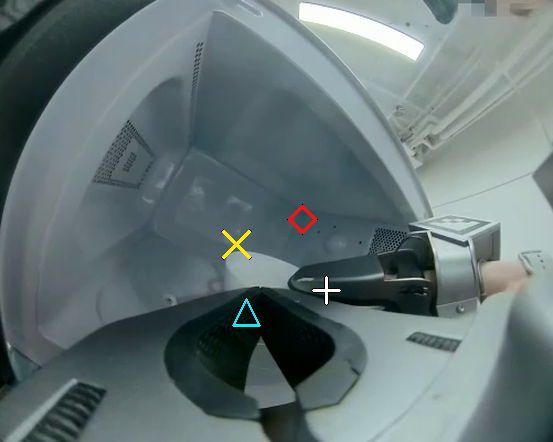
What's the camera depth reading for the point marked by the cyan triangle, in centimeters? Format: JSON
{"estimate_cm": 8.9}
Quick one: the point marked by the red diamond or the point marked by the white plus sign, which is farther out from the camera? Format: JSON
{"estimate": "point marked by the red diamond"}
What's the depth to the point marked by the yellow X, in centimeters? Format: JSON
{"estimate_cm": 35.0}
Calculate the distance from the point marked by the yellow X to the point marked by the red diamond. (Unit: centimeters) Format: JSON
{"estimate_cm": 15.6}
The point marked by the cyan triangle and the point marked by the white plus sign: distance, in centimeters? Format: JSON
{"estimate_cm": 6.6}
